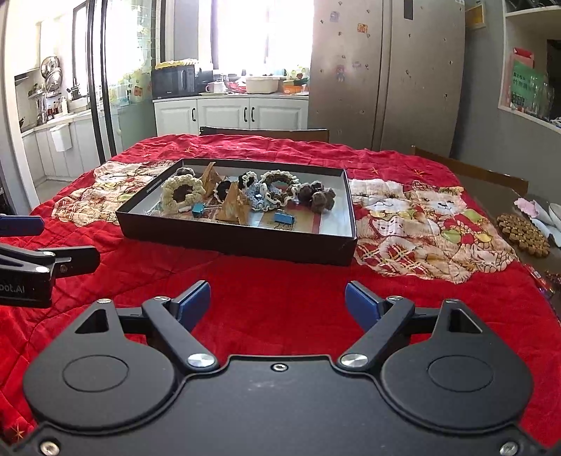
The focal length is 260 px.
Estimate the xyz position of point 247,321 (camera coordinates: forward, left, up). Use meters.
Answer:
(0.231, 0.030, -0.094)

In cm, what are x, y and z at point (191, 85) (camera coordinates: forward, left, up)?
(182.1, 70.8, 109.1)

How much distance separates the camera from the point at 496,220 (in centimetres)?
41.7

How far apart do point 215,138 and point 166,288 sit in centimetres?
56.6

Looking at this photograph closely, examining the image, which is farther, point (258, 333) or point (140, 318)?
point (258, 333)

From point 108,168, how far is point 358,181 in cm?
60.1

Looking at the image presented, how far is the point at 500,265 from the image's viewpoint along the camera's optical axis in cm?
28.1

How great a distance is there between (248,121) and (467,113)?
154.1 centimetres

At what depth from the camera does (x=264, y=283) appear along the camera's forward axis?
0.28 meters

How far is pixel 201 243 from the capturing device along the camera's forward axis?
1.028 feet

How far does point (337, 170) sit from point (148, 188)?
33.0cm

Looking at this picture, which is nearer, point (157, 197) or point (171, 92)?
point (157, 197)

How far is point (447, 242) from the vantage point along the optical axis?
33.6cm

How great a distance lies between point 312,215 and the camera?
0.38 meters

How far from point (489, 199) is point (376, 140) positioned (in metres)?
0.99

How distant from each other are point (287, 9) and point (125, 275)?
2.39 m

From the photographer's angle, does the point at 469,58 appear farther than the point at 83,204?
Yes

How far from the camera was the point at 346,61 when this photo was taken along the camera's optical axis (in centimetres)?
121.8

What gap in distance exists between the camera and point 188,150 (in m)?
0.64

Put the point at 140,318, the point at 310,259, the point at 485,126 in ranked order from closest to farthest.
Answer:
the point at 140,318 → the point at 310,259 → the point at 485,126

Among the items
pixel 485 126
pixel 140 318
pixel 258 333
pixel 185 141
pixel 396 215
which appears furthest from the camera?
pixel 485 126

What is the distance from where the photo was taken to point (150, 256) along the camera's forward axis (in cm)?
30.2

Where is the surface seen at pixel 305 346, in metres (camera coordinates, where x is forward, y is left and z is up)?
(0.209, -0.023, -0.109)
